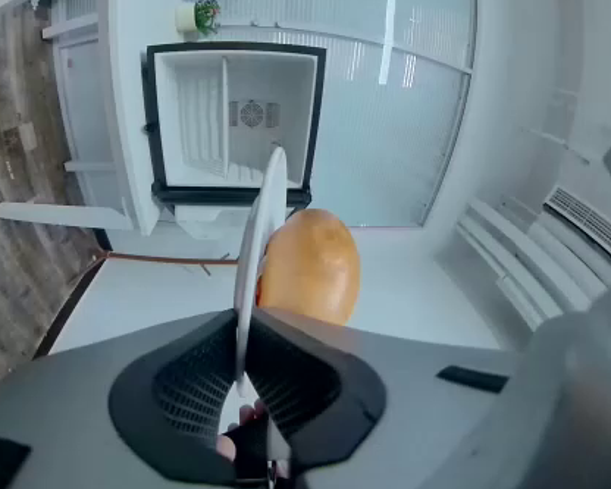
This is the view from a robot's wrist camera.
Estimate depth: the surface at (x=53, y=119). I need it in inches. Leave out the unit.
Answer: 20.7
Estimate depth: the food at pixel (x=307, y=265). I need it in inches. Leave out the unit.
Answer: 4.9
Estimate depth: the surface at (x=409, y=109). I need it in inches. Leave out the unit.
Answer: 42.5
